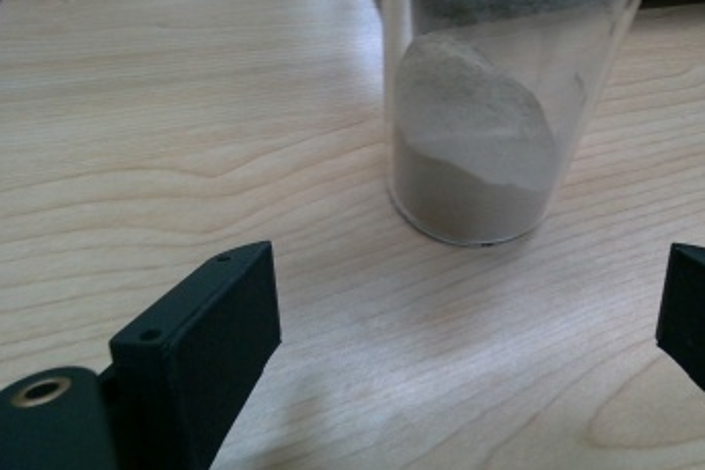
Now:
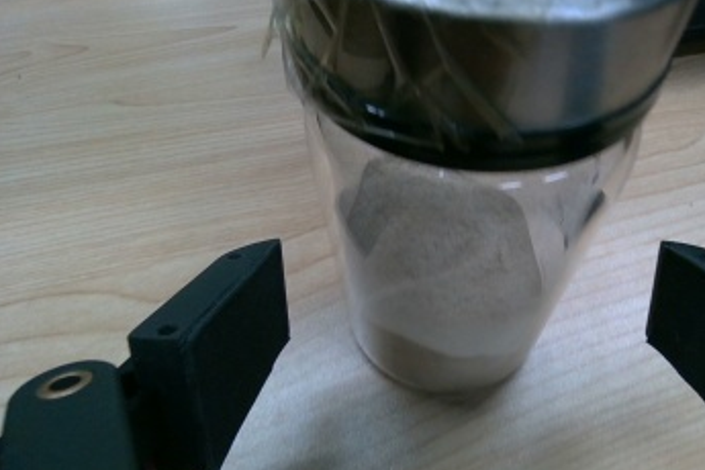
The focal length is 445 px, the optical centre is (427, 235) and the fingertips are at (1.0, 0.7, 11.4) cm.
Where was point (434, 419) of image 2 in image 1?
[462, 266]
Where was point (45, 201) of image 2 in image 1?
[103, 99]
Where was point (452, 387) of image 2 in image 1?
[480, 236]
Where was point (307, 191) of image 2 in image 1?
[342, 97]
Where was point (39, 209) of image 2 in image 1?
[99, 105]
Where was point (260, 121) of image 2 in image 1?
[295, 43]
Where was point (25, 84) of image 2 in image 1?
[72, 8]
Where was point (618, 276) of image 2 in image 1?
[621, 169]
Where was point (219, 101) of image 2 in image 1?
[255, 26]
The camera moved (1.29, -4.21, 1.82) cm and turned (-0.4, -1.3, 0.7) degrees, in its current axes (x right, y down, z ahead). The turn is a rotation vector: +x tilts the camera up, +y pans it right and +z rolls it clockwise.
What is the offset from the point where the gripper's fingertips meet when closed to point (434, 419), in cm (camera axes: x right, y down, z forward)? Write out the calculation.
Match in image 1: (462, 266)
Lens distortion: small
Without the rotation = (462, 266) rotated by (0.4, 1.3, -0.7) degrees = (473, 262)
Disparity in y = 262 − 419 = -157 px
Pixels from centre = 262 − 235 = 27 px
Depth = (focal length × move down − pixels from centre × move ahead) / disparity = (445 × (-4.21) − 27 × 1.82) / (-157) = (-1873.45 − 49.14) / (-157) = -1922.59 / (-157) = 12.2 cm
Right of the camera = (x − centre x) × depth / focal length = (434 − 427) × 12.2 / 445 = 0.2 cm
Down from the camera = (y − centre y) × depth / focal length = (419 − 235) × 12.2 / 445 = 5.0 cm
Offset = (right, down, depth) − fingertips = (0.2, 5.0, 12.2) − (1.0, 0.7, 11.4) = (-0.8, 4.3, 0.8) cm
Between the fingers? no
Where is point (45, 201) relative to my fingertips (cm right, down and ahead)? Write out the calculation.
Match in image 1: (103, 99)
Lens distortion: small
Without the rotation = (103, 99) rotated by (0.4, 1.3, -0.7) degrees = (116, 102)
Disparity in y = 102 − 201 = -99 px
Pixels from centre = 102 − 235 = -133 px
Depth = (focal length × move down − pixels from centre × move ahead) / disparity = (445 × (-4.21) − (-133) × 1.82) / (-99) = (-1873.45 − (-242.06)) / (-99) = -1631.39 / (-99) = 16.5 cm
Right of the camera = (x − centre x) × depth / focal length = (45 − 427) × 16.5 / 445 = -14.2 cm
Down from the camera = (y − centre y) × depth / focal length = (201 − 235) × 16.5 / 445 = -1.3 cm
Offset = (right, down, depth) − fingertips = (-14.2, -1.3, 16.5) − (1.0, 0.7, 11.4) = (-15.2, -2.0, 5.1) cm
Between the fingers? no
